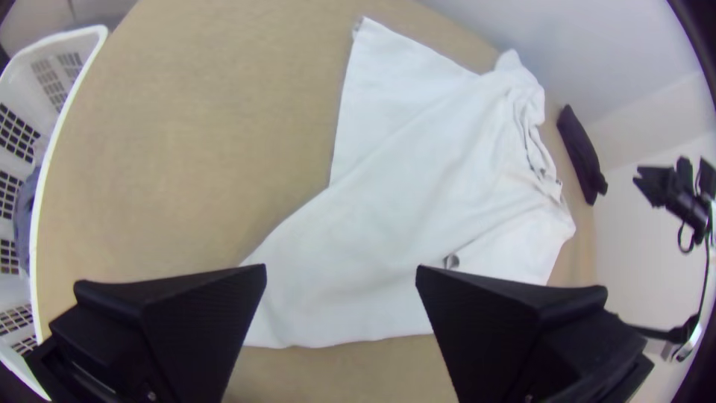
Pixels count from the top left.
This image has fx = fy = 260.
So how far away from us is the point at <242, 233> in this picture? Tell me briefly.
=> Maybe 214 millimetres.
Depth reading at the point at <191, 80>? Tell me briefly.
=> 219 millimetres, roughly.
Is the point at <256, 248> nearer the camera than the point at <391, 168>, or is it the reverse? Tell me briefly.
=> I'd say the point at <256, 248>.
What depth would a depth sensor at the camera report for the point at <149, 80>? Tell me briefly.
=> Its depth is about 202 millimetres.
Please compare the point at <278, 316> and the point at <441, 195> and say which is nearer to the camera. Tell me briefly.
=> Closer: the point at <278, 316>
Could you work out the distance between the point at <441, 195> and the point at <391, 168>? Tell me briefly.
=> approx 72 millimetres
